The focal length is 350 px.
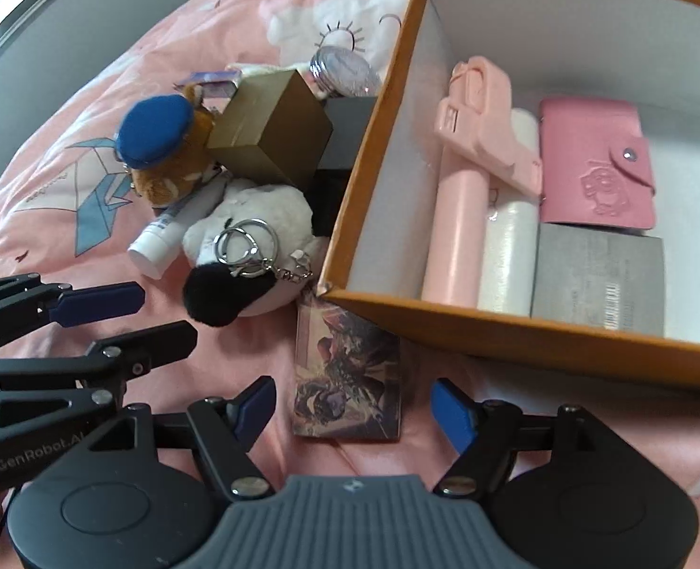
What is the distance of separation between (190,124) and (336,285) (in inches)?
4.98

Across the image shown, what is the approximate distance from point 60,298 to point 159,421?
108 millimetres

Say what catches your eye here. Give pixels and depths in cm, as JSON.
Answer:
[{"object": "blue cap", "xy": [162, 141], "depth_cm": 15.8}, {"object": "white tube", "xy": [508, 245], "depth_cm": 17.7}, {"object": "grey case", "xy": [598, 279], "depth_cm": 15.8}, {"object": "pink wallet", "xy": [593, 161], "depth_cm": 17.2}, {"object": "orange box", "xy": [356, 180], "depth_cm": 12.6}, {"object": "picture card", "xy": [347, 360], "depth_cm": 18.5}]

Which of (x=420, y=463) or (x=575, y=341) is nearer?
(x=575, y=341)

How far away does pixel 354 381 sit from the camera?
0.181m

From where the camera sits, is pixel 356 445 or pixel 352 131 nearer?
pixel 356 445

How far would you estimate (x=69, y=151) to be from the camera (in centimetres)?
22.3

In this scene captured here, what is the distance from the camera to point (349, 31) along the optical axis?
287 millimetres

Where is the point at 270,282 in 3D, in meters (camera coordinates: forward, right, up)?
(0.174, -0.039, 0.001)

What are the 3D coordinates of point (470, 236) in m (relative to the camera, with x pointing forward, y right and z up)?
(0.166, 0.059, 0.024)

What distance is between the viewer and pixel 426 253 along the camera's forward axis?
180mm

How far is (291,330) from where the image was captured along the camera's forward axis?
0.208 meters

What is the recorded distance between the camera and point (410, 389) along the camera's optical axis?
18.0 centimetres

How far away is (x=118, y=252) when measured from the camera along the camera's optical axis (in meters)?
0.232

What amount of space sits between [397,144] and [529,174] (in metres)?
0.083

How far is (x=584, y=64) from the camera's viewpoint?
0.575 feet

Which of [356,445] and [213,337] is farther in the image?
[213,337]

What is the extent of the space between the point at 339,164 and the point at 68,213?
8.56 inches
